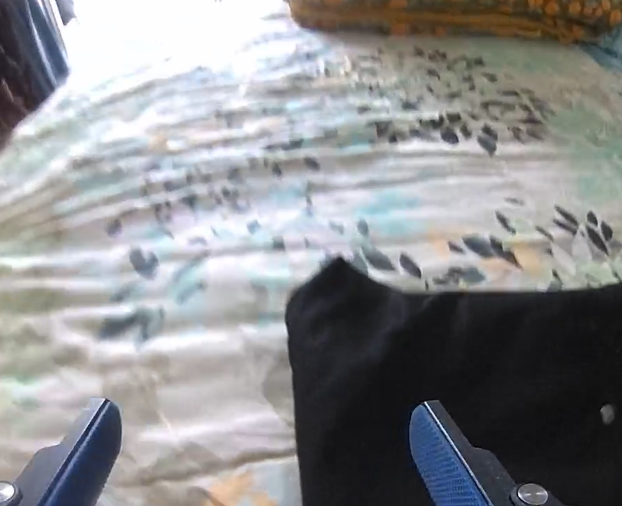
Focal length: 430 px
the leaf-print bedspread at (198, 217) depth (inches) = 18.7
pixel (3, 16) ↔ pixel (23, 198) distance (inches) = 79.3
less depth (pixel (82, 268) vs pixel (70, 139)) = pixel (82, 268)
pixel (3, 16) depth estimate (inches) = 64.0
